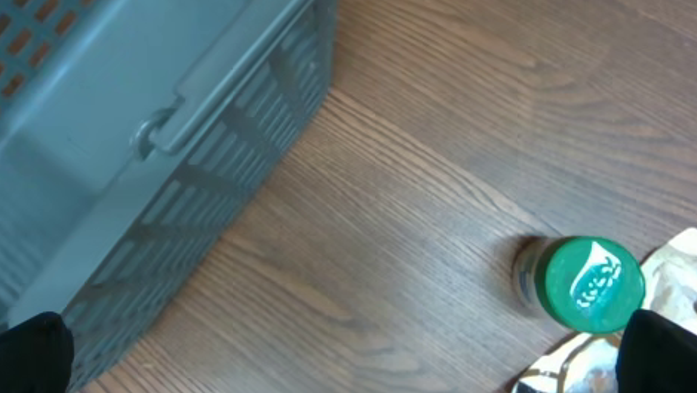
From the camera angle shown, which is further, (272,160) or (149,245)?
(272,160)

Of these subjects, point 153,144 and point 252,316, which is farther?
point 252,316

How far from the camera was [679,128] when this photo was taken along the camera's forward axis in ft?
1.401

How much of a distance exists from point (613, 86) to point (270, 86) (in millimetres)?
330

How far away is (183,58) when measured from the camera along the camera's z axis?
427 mm

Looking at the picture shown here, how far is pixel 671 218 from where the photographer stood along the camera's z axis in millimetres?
419

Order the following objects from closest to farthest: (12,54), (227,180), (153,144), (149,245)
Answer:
(153,144) < (149,245) < (227,180) < (12,54)

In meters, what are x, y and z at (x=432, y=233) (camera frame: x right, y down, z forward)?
(0.073, 0.032, 0.428)

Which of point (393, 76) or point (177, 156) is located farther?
point (393, 76)

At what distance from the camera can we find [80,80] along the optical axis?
42.4 cm

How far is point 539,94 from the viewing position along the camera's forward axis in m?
0.437

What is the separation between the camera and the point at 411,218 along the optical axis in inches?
16.93

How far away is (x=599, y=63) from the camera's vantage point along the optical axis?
437mm

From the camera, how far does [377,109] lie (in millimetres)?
443

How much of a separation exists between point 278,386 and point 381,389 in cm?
8.9

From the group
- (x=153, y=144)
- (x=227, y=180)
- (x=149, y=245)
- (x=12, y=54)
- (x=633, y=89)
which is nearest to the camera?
(x=153, y=144)

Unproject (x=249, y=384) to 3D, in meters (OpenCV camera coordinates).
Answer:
(-0.086, 0.163, 0.421)

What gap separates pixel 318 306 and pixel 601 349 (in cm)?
23.3

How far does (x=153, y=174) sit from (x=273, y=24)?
0.251 ft

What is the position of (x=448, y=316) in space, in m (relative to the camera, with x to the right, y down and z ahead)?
(0.085, 0.102, 0.419)

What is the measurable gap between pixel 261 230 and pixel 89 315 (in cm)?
19.9

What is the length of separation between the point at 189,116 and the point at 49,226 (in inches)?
12.20

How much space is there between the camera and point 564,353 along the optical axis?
404 millimetres
